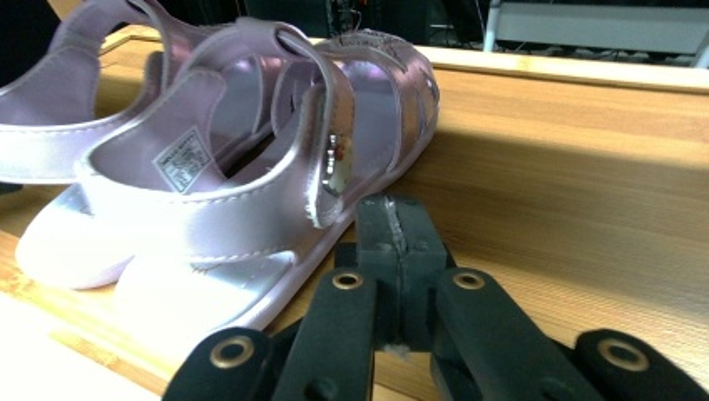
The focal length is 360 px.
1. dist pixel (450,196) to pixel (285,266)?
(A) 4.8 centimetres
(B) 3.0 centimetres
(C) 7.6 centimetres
(C)
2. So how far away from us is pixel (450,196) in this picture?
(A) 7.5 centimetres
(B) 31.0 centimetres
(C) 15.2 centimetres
(C)
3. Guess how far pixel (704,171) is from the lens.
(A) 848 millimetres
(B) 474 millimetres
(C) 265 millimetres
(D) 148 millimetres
(D)
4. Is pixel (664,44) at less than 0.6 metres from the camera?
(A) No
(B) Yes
(A)
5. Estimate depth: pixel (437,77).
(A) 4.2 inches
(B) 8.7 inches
(B)
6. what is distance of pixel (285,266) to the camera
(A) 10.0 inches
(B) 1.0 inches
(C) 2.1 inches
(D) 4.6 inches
(D)
